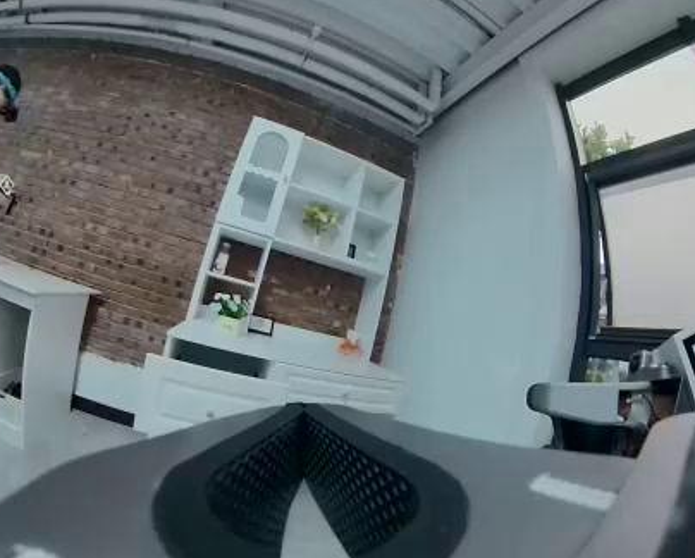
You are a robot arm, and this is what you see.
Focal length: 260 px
**Is the spot at (331, 78) nearer the camera than the spot at (489, 359) is?**
Nope.

**Could you figure out which of the spot at (413, 173) and the spot at (343, 136) is farther away?**
The spot at (413, 173).

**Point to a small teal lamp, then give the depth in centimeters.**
Can't see any small teal lamp.

**What margin of depth does the desk at pixel (269, 367) have over the spot at (257, 398)? [centimeters]**
29 cm.

